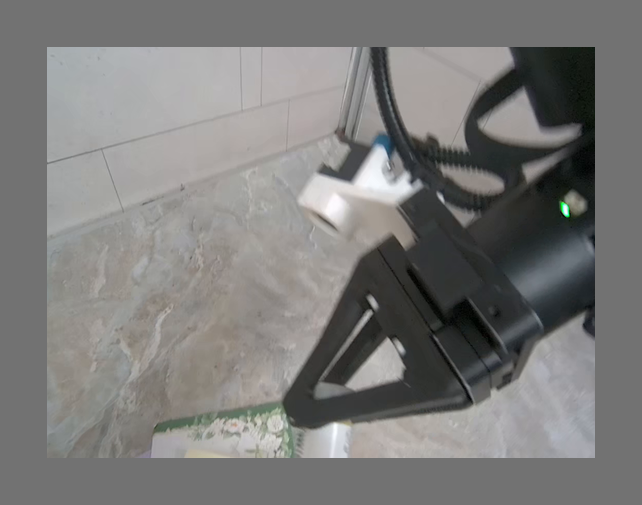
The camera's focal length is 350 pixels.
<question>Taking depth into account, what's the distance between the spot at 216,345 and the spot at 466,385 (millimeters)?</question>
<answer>around 315 mm</answer>
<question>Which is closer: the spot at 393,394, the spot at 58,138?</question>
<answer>the spot at 393,394</answer>
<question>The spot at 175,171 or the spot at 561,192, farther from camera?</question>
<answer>the spot at 175,171</answer>
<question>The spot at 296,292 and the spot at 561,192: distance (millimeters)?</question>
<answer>around 343 mm</answer>
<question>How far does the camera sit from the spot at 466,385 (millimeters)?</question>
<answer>around 116 mm</answer>
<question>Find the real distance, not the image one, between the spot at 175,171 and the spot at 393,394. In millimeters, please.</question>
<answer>around 517 mm</answer>
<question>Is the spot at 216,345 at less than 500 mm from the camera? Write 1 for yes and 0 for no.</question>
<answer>1</answer>
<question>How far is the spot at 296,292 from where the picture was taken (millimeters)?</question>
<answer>around 446 mm</answer>
